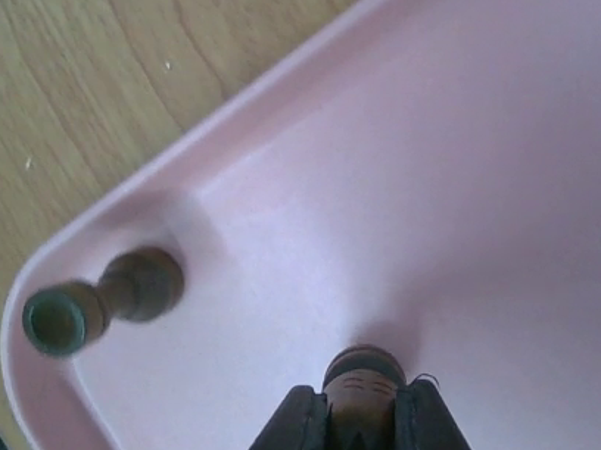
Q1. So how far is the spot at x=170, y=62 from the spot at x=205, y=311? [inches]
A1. Close to 2.2 in.

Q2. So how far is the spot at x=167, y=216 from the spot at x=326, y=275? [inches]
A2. Close to 1.5 in.

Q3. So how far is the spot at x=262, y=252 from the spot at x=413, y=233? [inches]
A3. Close to 1.3 in.

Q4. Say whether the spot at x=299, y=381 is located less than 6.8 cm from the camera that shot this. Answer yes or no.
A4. no

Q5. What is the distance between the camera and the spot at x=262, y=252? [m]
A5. Close to 0.126 m.

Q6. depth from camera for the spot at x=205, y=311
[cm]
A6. The spot at x=205, y=311 sits about 13.3 cm away.

